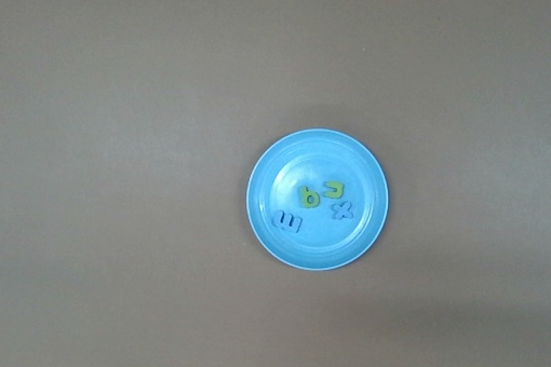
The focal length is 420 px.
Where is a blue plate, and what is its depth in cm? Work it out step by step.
Position in the image: (317, 194)
Endpoints: (317, 128), (317, 270)
Apparent span = 270 - 128 = 142 px
Actual span: about 20.0 cm
Depth = focal length * actual span / apparent span = 420 * 20.0 / 142 = 59.2 cm
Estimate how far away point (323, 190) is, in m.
0.606
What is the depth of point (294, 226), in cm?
61.5
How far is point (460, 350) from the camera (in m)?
0.624
